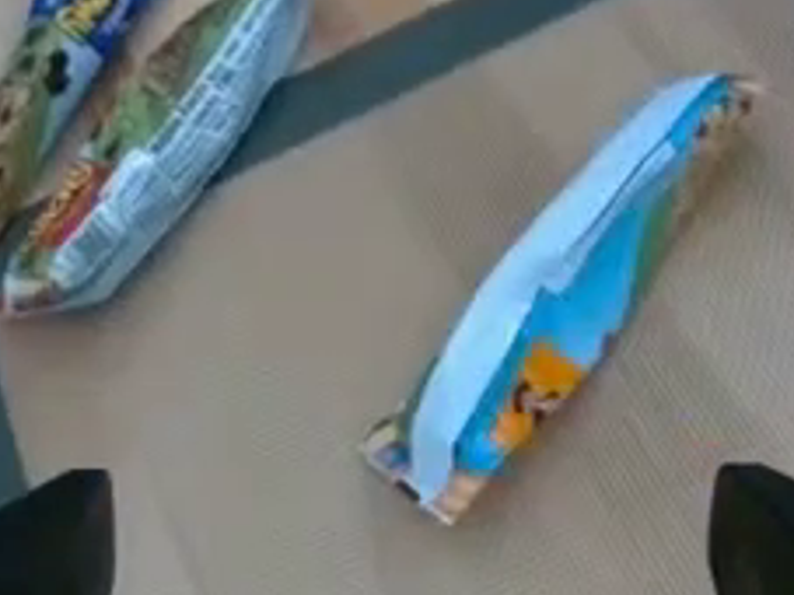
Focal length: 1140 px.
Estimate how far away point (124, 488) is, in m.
0.29
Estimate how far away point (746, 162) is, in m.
0.29
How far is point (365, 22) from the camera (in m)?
0.34
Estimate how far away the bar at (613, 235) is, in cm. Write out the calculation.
Physical size ≈ 12.7 cm
Endpoints: (402, 489), (743, 80)
Apparent size = √((743 − 402)² + (489 − 80)²) = 533 px
Distance from the camera = focal length × physical size / apparent size = 1140 × 12.7 / 533 = 27.2 cm
